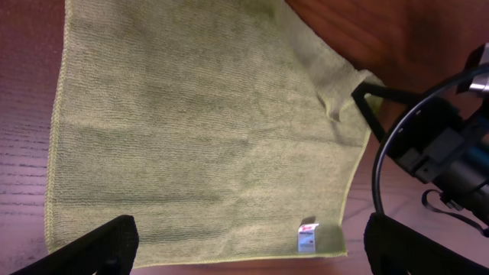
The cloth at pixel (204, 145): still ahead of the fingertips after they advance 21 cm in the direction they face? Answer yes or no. No
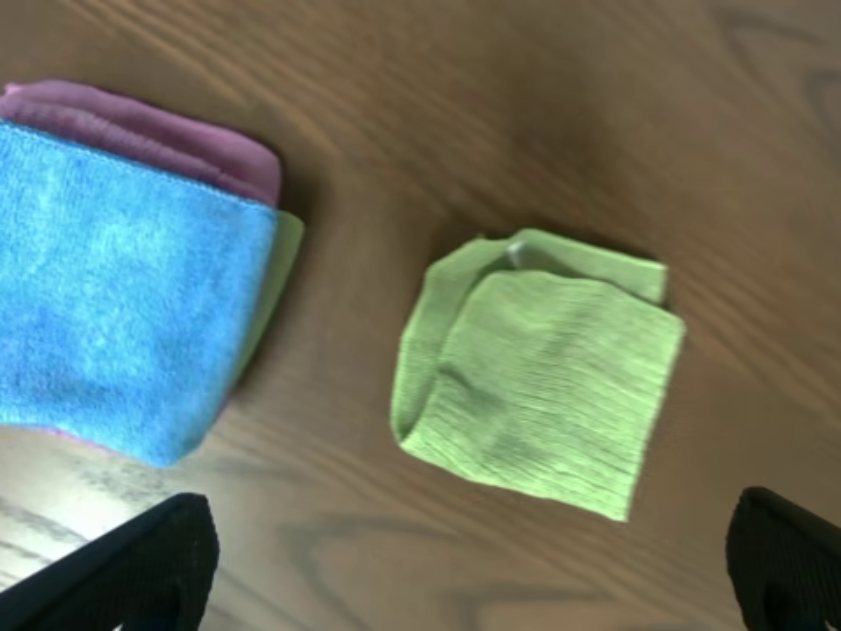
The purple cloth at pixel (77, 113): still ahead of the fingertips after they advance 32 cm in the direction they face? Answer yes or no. No
